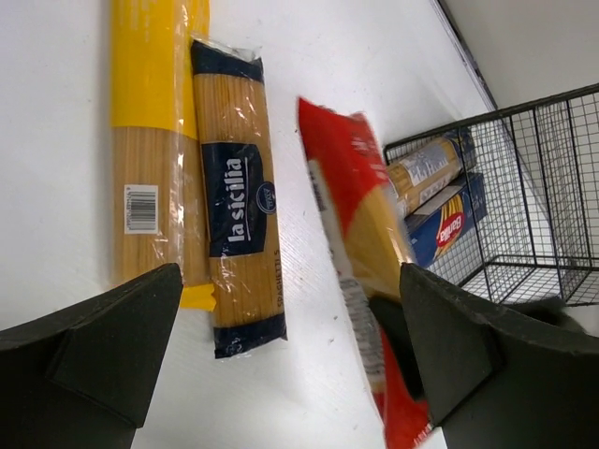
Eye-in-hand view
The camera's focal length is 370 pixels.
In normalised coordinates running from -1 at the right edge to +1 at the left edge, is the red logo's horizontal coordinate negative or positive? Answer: negative
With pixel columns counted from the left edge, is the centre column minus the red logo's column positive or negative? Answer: negative
